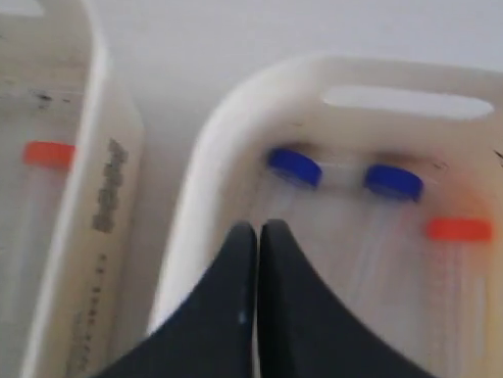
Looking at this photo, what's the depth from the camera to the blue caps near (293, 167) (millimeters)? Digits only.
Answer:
300
